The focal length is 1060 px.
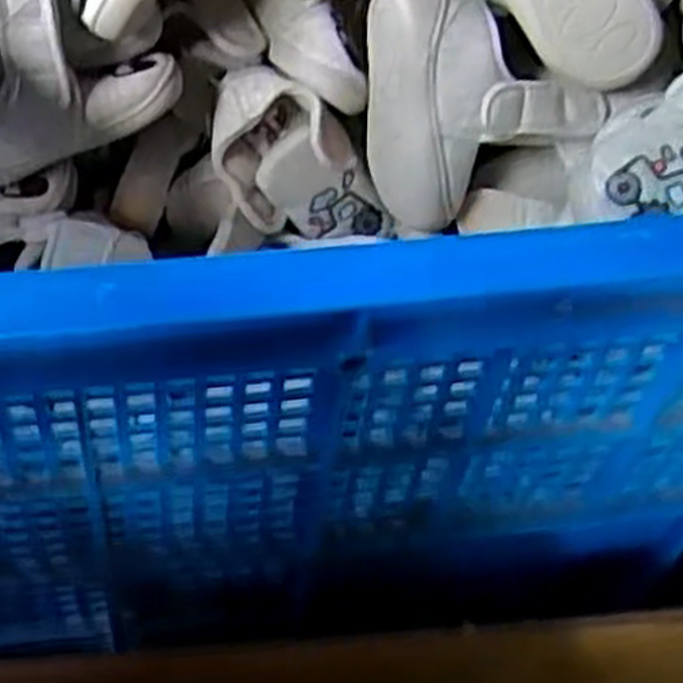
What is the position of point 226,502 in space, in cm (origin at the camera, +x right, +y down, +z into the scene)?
(-5.1, 7.0, 46.6)

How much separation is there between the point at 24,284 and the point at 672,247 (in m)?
0.206

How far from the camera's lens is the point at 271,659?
512 mm

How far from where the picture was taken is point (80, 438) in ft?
1.310

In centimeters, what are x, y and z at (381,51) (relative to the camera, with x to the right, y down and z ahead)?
(2.4, -17.1, 61.9)

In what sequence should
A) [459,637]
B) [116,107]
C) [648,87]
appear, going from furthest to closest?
[648,87] → [116,107] → [459,637]

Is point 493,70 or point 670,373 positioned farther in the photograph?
point 493,70

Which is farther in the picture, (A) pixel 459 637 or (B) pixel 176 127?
(B) pixel 176 127

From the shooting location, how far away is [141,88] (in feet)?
1.955

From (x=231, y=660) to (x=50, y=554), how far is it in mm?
100

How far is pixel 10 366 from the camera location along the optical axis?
0.341 meters

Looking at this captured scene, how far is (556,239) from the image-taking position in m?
0.345

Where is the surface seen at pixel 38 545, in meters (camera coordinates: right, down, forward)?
(-0.134, 0.090, 0.468)

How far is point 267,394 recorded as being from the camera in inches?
15.76

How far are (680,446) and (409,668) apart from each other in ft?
0.548

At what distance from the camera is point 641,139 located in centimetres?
55.9

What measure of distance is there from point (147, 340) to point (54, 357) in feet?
0.102

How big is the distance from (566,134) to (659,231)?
326 millimetres

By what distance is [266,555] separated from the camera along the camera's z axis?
504 millimetres

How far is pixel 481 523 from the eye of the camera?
514 mm

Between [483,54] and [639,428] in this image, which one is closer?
[639,428]

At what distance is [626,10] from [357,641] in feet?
1.275

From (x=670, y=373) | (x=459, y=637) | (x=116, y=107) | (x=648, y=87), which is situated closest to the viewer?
(x=670, y=373)
